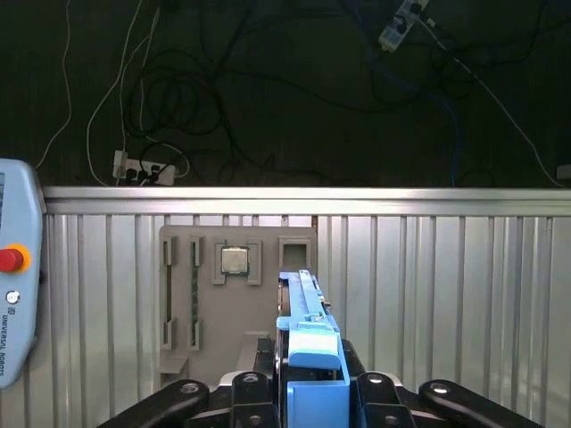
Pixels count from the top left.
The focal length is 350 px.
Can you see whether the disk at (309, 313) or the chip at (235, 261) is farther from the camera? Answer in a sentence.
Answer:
Checking the disk at (309, 313) against the chip at (235, 261), the farther from the camera turns out to be the chip.
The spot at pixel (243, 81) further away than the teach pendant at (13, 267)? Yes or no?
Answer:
Yes.
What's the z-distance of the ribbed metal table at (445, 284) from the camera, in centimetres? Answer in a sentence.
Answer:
In camera coordinates, the ribbed metal table at (445, 284) has a depth of 48cm.
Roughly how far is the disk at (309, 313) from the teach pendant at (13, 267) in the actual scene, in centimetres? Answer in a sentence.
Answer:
The actual distance between the disk at (309, 313) and the teach pendant at (13, 267) is close to 44cm.
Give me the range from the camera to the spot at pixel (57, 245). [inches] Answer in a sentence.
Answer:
In camera coordinates, the spot at pixel (57, 245) has a depth of 19in.
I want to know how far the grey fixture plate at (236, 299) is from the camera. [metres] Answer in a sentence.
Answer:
The camera sees the grey fixture plate at (236, 299) at a depth of 0.47m.
